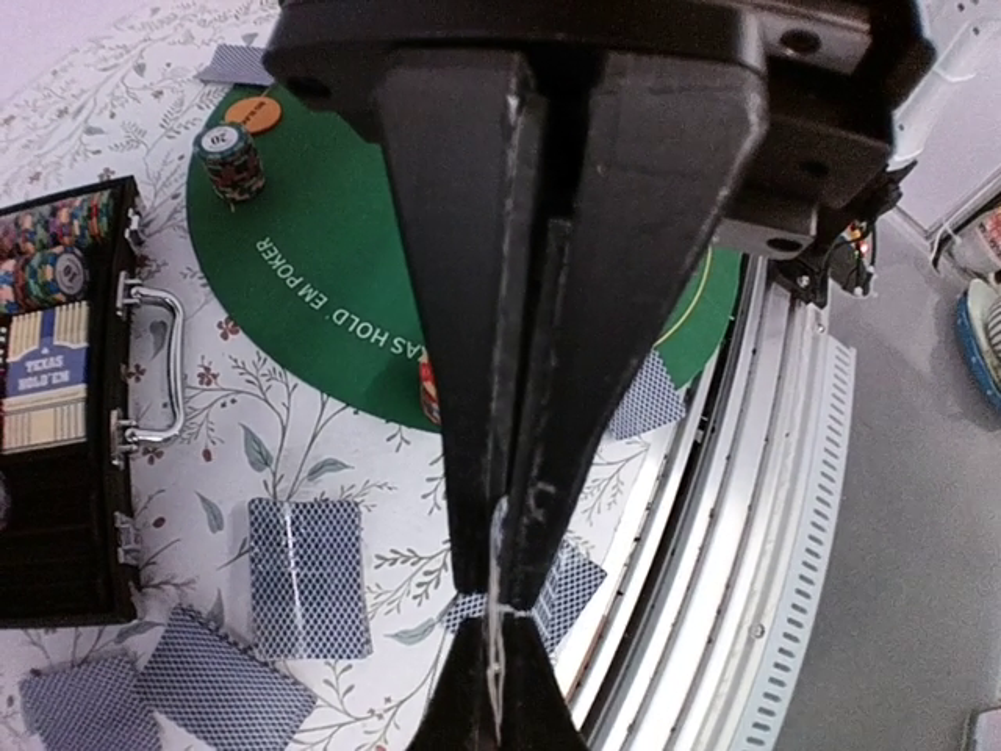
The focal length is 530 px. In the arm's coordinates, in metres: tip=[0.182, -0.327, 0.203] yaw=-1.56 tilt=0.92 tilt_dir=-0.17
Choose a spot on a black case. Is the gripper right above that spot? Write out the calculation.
Black case: pixel (68, 574)
Spot straight below the gripper: (415, 618)
Gap right in the image ≈ -0.205 m
Gap up in the image ≈ -0.003 m
Image right, in the arm's axes = (cos(yaw), sin(yaw)) = (cos(-1.56), sin(-1.56)) = (0.011, -1.000)
Image up, in the arm's axes = (-sin(yaw), cos(yaw)) = (1.000, 0.011)
Move = gap right × image right + gap up × image up = -0.205 × (0.011, -1.000) + (-0.003) × (1.000, 0.011) = (-0.005, 0.205) m
New position = tip + move = (0.182, -0.327) + (-0.005, 0.205) = (0.177, -0.122) m
Length of the move = √((-0.005)² + 0.205²) = 0.205 m
Lined up (within 0.02 m)? 0.205 ≥ 0.02, so no
